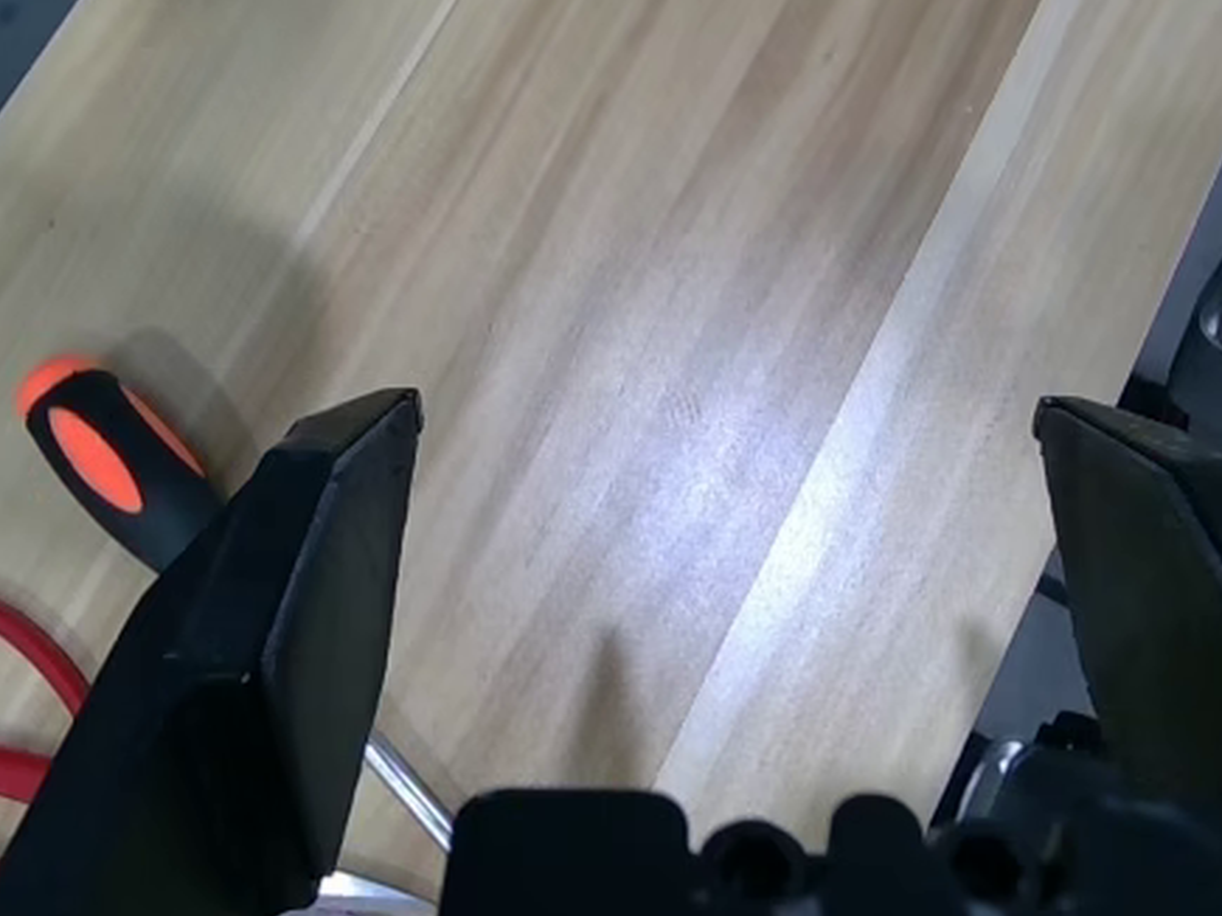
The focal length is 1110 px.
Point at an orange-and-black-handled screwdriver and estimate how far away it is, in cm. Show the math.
Location: (110, 448)
Opposite edges: (74, 494), (155, 413)
Size in the image = √((155 − 74)² + (494 − 413)²) = 115 px
Actual size ≈ 2.4 cm
Depth = focal length × actual size ÷ size in the image = 1110 × 2.4 ÷ 115 = 23.2 cm
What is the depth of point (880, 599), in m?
0.234
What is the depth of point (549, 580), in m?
0.245
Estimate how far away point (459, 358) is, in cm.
26.2
